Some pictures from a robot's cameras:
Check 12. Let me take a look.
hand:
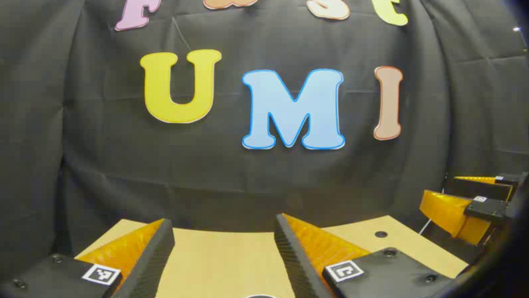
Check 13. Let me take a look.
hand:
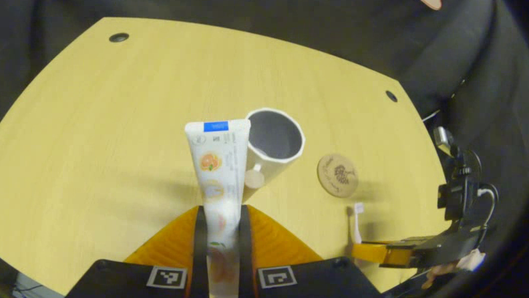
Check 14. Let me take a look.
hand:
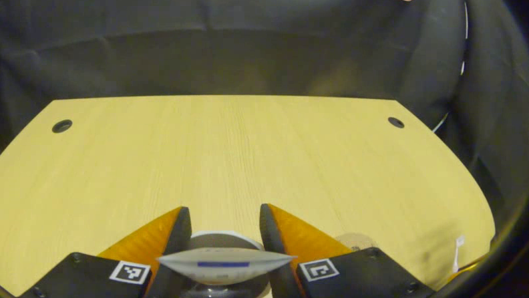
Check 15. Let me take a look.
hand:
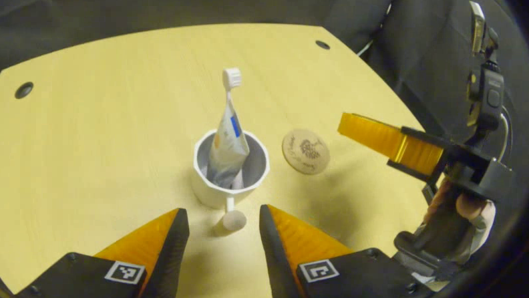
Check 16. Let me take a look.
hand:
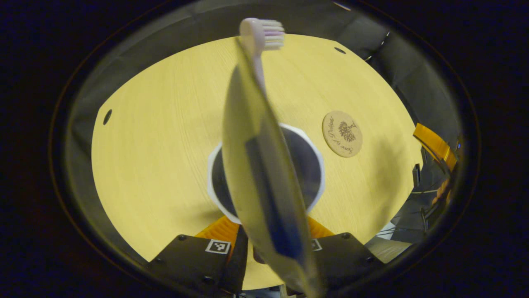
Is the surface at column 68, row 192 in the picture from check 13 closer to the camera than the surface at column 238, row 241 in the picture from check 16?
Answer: No
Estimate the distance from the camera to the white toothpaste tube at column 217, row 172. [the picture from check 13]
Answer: 114 mm
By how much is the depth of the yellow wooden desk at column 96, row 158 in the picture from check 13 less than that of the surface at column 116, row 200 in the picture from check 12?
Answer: 573 mm
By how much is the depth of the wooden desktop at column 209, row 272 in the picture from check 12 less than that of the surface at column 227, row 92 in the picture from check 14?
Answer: 150 mm
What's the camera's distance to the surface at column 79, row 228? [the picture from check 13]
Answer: 183 mm
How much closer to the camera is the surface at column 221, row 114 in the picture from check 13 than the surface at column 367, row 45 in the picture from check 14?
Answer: 224 mm
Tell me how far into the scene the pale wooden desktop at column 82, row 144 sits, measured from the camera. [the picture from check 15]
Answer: 234 mm
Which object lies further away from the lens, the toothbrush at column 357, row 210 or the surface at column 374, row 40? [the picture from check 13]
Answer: The surface at column 374, row 40
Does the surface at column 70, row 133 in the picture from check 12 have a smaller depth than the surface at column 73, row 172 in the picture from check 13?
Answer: No
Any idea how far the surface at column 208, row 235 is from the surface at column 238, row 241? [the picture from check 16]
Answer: 25 mm
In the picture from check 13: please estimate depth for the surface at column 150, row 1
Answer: 516 mm
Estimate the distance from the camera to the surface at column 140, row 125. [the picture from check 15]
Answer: 285 mm
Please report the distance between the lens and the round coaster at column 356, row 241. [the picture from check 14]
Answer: 283 mm
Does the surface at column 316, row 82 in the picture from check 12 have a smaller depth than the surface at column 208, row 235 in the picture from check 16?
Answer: No
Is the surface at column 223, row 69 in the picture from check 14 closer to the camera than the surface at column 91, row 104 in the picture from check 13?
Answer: No
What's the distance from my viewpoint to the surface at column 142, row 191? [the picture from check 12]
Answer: 836 mm
